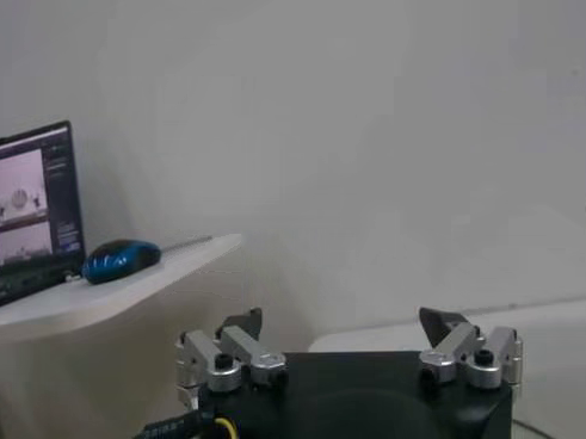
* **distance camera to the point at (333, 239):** 26.7 inches.
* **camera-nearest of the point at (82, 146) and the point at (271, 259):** The point at (271, 259).
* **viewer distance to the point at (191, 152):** 29.6 inches.
